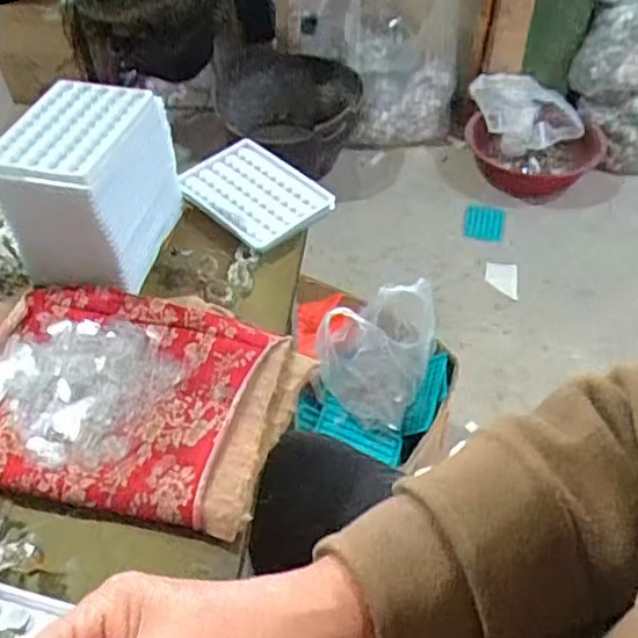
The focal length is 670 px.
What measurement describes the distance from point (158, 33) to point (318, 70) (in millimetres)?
418

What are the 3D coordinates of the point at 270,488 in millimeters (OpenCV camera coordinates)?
(-36, 125, 492)

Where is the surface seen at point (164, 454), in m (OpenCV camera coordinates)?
(-0.099, 0.086, 0.423)

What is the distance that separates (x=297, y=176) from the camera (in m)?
0.61

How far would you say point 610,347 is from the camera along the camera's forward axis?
4.966ft

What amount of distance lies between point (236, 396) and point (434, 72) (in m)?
1.46

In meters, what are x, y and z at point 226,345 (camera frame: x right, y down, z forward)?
(-0.066, 0.019, 0.475)

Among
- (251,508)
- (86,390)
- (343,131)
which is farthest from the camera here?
(343,131)

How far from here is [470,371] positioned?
138.3cm

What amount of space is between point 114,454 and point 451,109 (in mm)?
1629

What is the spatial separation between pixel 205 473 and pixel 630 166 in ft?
5.48

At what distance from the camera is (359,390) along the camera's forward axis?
93.0cm

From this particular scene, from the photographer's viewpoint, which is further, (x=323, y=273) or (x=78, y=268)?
(x=323, y=273)

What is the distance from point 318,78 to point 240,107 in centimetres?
27.4

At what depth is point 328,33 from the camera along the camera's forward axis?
5.819ft

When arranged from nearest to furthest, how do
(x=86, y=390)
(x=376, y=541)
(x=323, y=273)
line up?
1. (x=376, y=541)
2. (x=86, y=390)
3. (x=323, y=273)

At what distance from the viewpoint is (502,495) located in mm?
277

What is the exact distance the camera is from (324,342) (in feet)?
2.99

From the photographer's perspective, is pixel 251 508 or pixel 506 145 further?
pixel 506 145

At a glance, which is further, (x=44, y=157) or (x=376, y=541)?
(x=44, y=157)

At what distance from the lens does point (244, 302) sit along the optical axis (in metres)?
0.54

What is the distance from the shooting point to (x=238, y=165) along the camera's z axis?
2.049 ft

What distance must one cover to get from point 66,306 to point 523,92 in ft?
4.83
